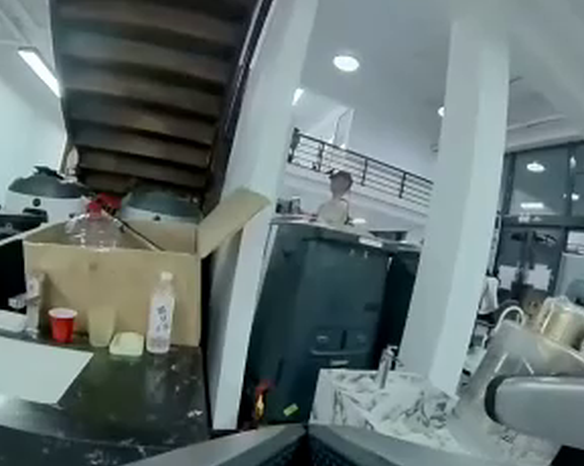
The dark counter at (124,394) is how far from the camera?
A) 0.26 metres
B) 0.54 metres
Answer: B)
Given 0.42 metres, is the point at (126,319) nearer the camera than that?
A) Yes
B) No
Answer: B)
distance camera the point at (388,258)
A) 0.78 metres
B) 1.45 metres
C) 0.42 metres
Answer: B)
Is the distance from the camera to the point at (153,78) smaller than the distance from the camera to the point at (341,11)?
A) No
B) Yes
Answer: B)
